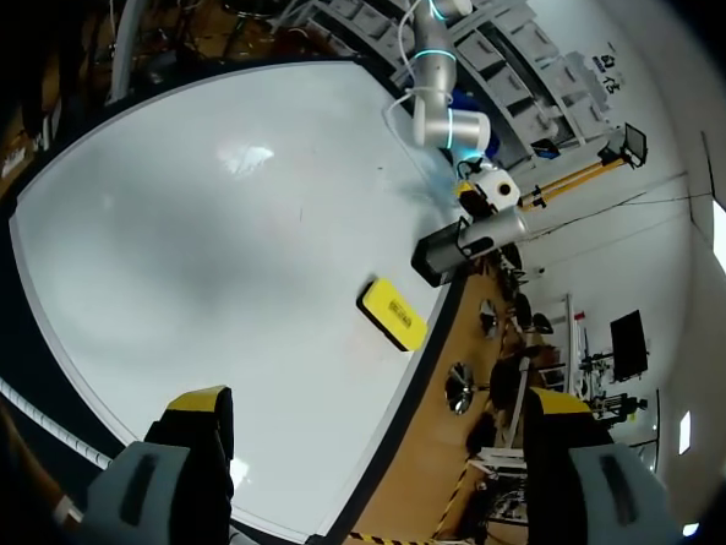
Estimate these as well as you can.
Please identify which of the surface at column 562, row 134 and the surface at column 273, row 86 is nearest the camera. Answer in a sentence.

The surface at column 273, row 86 is nearer.

Please identify which of the eraser at column 396, row 312 and the surface at column 192, row 364 is nearest the camera. Answer in a sentence.

The surface at column 192, row 364 is nearer.

Please identify which of the surface at column 267, row 80 and the surface at column 342, row 488 is nearest the camera. Answer in a sentence.

The surface at column 342, row 488 is nearer.

Please identify which of the surface at column 396, row 66 and the surface at column 408, row 256 is nearest the camera. Answer in a sentence.

The surface at column 408, row 256 is nearer.

